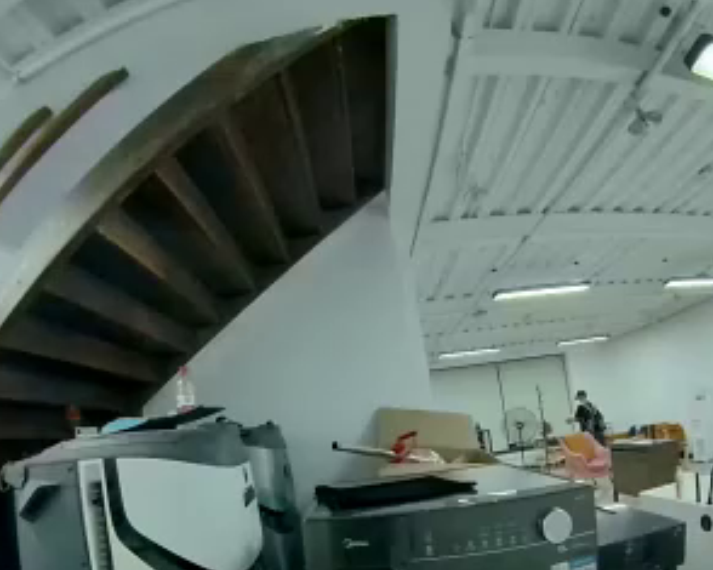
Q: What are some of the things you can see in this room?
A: A staircase, a front-panel appliance with a knob, a plastic bottle, a fan, a pink chair, ceiling lights and a person
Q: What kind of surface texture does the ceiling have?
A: Ridged, corrugated-looking panels
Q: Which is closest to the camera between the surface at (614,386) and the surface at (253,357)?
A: the surface at (253,357)
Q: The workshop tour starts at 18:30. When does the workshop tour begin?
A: The workshop tour begins at 18:30.
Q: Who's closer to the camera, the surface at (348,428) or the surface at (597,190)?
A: the surface at (348,428)
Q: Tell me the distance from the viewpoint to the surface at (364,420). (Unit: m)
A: 2.25 m
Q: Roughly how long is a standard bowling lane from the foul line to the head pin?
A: About 18.3 metres (60 feet)
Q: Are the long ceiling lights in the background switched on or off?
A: They are switched on.
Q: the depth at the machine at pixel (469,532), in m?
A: 0.63 m
